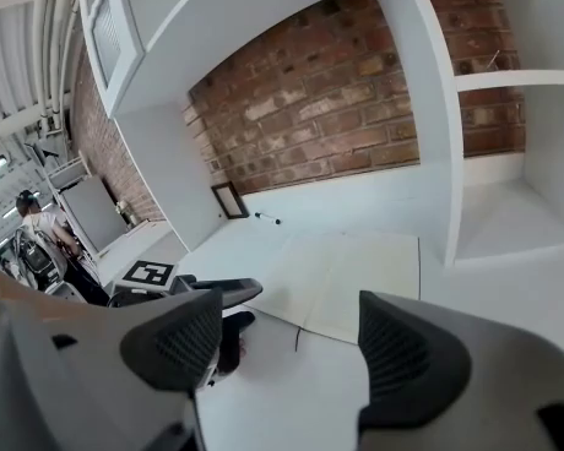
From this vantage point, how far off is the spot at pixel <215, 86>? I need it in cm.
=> roughly 52.7 centimeters
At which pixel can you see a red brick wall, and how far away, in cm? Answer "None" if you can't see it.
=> <308, 98>, 44.1 centimeters
